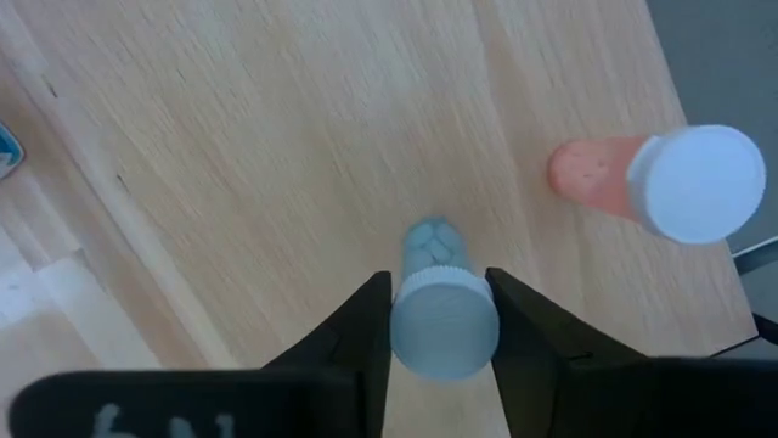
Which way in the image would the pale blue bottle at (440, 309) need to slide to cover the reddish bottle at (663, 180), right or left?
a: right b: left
a
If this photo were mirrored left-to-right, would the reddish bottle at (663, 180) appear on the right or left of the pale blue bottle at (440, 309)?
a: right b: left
b
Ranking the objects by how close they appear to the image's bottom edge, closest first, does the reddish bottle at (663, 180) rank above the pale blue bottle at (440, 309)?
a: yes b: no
b
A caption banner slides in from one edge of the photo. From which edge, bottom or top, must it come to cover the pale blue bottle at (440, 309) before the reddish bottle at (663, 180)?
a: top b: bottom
b
